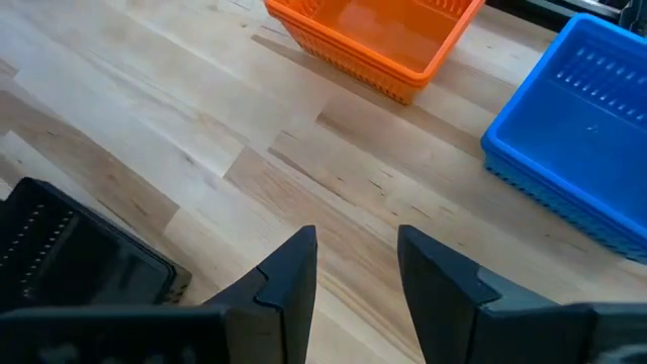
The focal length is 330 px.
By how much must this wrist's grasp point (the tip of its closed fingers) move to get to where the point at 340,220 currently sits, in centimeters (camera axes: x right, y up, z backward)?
(-0.1, -1.3, -17.5)

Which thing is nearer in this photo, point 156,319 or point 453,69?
point 156,319

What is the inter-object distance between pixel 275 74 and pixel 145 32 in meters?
0.172

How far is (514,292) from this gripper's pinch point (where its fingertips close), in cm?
5.2

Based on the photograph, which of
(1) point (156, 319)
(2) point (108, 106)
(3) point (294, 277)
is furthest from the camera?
(2) point (108, 106)

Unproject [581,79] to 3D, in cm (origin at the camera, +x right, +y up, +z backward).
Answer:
(20.2, 8.4, -26.0)

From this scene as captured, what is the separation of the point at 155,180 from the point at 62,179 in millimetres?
108

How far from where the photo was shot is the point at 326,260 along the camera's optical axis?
27.8 cm

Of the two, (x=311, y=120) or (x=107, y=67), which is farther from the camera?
(x=107, y=67)

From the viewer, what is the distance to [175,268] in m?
0.282

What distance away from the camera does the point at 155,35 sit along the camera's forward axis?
0.367 m

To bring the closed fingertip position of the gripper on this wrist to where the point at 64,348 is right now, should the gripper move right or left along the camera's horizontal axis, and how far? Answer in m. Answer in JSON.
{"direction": "left", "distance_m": 0.040}

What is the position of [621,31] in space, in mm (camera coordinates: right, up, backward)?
(193, 101, -216)

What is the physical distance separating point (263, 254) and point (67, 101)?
291mm

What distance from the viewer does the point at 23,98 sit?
1.224 feet

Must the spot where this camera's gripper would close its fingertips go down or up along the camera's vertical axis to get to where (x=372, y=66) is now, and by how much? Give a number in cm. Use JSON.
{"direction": "up", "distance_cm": 10.9}

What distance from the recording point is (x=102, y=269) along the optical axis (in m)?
0.297

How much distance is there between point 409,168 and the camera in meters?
0.287

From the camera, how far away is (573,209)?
21.9 centimetres

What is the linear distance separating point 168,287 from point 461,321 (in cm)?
27.3

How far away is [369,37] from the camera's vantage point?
32.2 cm

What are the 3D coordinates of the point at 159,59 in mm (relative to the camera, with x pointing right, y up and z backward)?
(-187, 137, -358)

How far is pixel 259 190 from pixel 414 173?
5.53 inches

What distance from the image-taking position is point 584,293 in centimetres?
24.3

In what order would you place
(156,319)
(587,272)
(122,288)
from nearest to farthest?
1. (156,319)
2. (587,272)
3. (122,288)

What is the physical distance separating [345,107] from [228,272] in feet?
0.601
